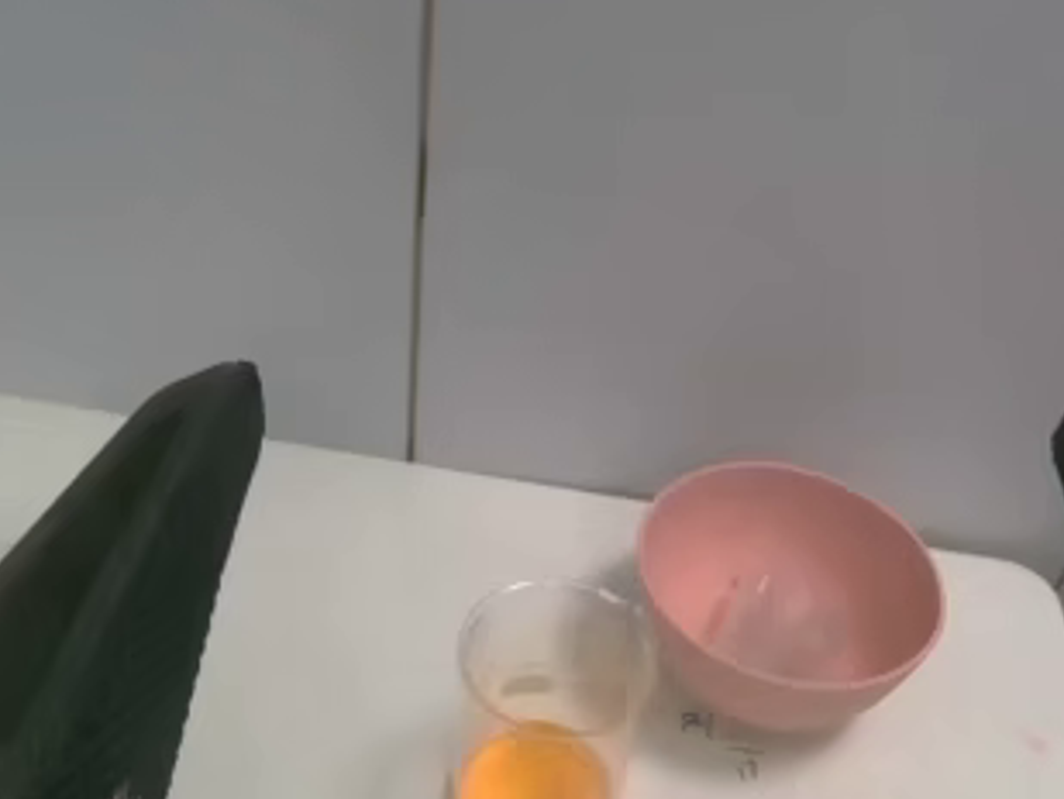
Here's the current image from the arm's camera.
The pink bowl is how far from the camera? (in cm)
In camera coordinates, the pink bowl has a depth of 59.7 centimeters.
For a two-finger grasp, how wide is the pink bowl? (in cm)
Side to side, the width of the pink bowl is about 14.0 centimeters.
